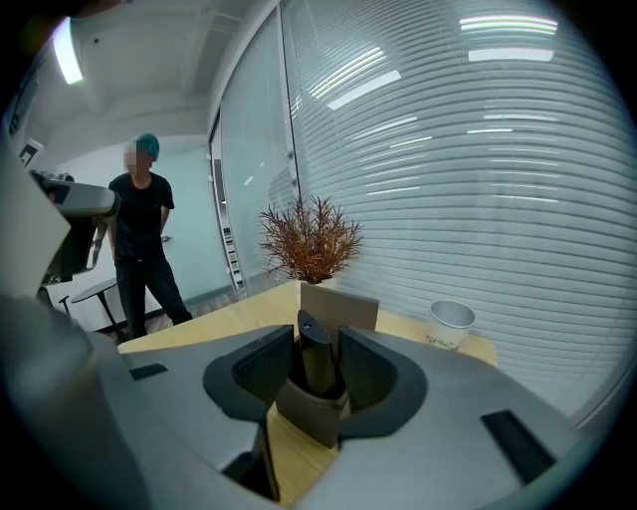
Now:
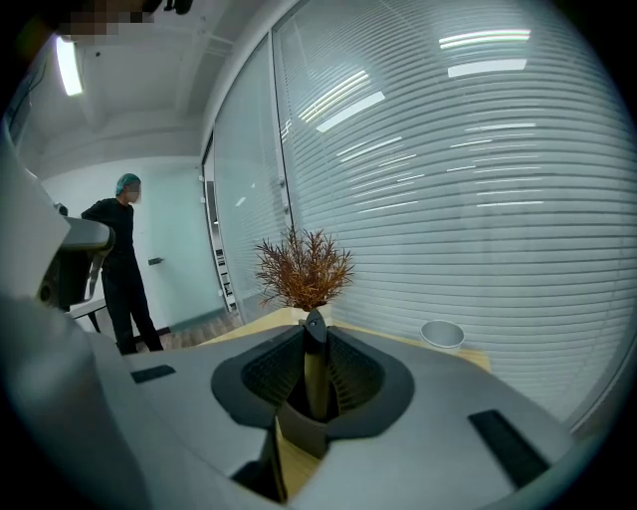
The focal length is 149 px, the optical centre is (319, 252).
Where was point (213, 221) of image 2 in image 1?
[221, 200]
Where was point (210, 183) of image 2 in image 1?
[217, 162]
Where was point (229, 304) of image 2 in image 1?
[236, 281]
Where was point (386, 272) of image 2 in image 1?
[393, 256]
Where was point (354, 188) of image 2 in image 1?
[366, 168]
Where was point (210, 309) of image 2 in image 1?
[217, 286]
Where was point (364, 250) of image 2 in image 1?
[374, 232]
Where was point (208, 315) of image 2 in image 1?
[215, 292]
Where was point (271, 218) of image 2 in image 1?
[279, 197]
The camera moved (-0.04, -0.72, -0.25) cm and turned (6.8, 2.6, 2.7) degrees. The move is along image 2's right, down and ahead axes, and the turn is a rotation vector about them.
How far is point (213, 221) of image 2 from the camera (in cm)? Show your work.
Same point in image 1: (221, 200)
Lens distortion: too large to triangulate
Depth by eye ≈ 200.6 cm
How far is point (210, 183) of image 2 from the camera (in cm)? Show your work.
Same point in image 1: (217, 162)
Lens distortion: too large to triangulate
Depth by eye ≈ 190.4 cm
